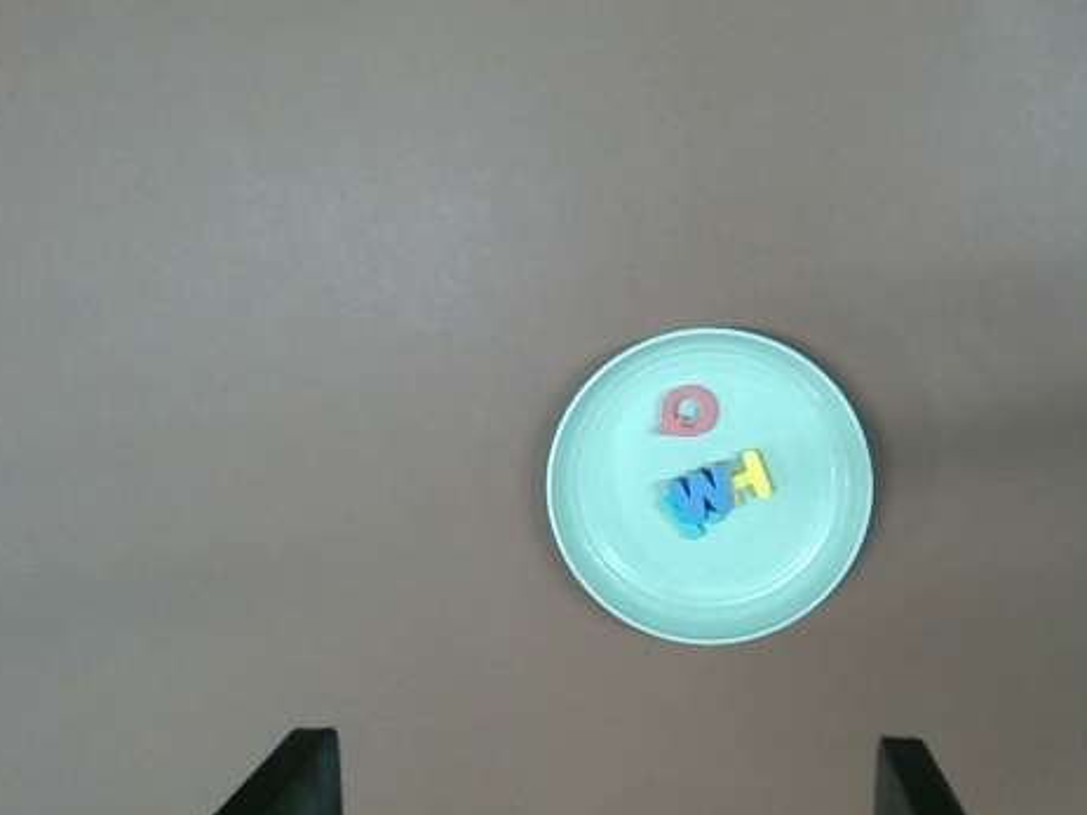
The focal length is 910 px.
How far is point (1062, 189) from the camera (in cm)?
54.3
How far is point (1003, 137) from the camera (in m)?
0.537
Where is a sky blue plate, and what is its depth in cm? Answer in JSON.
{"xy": [766, 557], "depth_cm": 58.5}
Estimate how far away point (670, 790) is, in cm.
62.4
